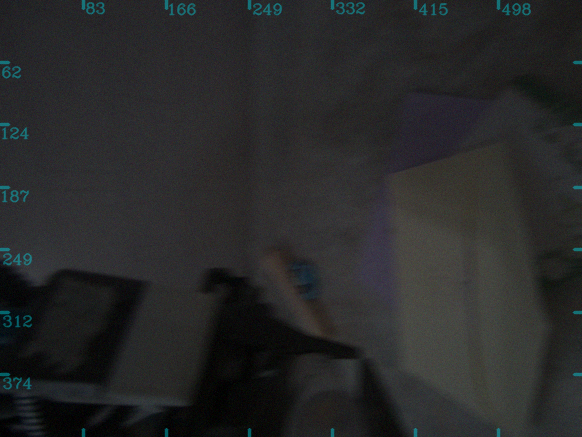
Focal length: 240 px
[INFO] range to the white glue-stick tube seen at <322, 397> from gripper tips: 16 mm
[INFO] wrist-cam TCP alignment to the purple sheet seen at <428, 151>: 111 mm right; 47 mm up
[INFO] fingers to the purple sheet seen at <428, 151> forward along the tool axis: 188 mm
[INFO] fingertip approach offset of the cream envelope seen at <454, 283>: 121 mm
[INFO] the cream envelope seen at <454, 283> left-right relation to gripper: right
